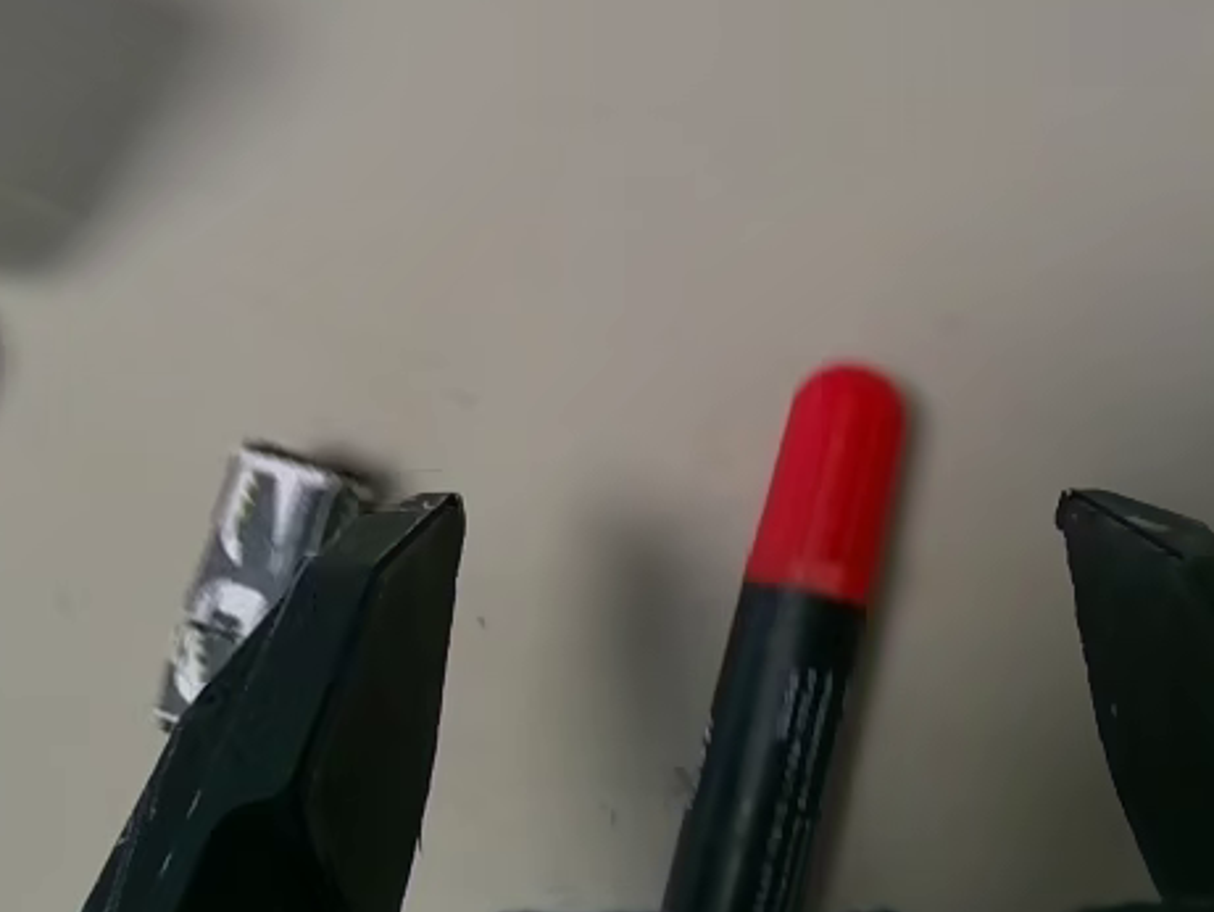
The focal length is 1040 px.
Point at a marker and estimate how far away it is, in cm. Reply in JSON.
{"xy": [743, 842], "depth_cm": 13.1}
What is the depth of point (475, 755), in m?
0.15
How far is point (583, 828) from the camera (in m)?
0.14
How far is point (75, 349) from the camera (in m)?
0.17
